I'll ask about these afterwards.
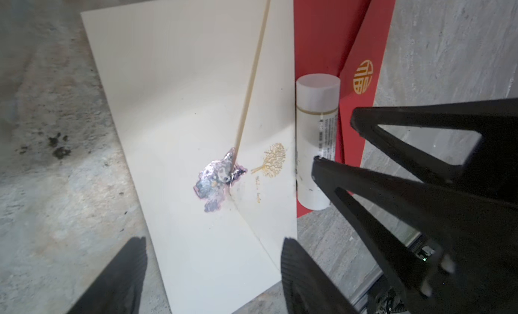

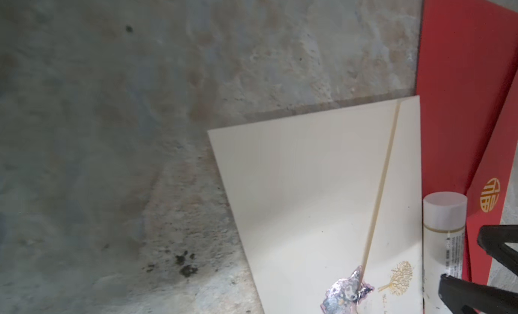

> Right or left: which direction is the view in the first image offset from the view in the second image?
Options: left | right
right
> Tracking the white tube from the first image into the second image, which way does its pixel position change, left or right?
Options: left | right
right
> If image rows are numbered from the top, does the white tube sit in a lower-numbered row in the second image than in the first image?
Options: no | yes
no
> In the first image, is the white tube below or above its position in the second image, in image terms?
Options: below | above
above
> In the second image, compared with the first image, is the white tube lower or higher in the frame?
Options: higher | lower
lower
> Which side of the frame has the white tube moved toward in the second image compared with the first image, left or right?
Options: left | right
right
